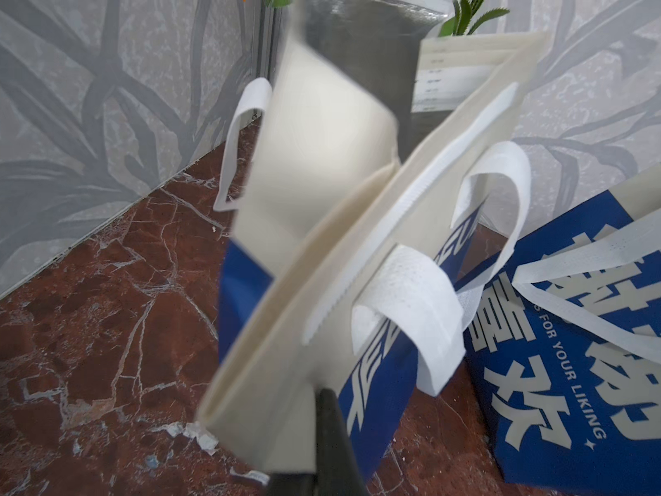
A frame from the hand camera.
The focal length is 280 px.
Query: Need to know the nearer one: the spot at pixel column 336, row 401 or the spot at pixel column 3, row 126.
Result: spot at pixel column 336, row 401
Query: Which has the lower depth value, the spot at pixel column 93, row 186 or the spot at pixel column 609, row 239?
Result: spot at pixel column 609, row 239
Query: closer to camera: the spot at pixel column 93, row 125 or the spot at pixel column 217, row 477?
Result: spot at pixel column 217, row 477
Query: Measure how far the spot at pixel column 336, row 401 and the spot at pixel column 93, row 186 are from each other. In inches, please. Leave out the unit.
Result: 15.7
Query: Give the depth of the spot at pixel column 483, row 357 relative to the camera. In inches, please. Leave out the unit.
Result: 12.1
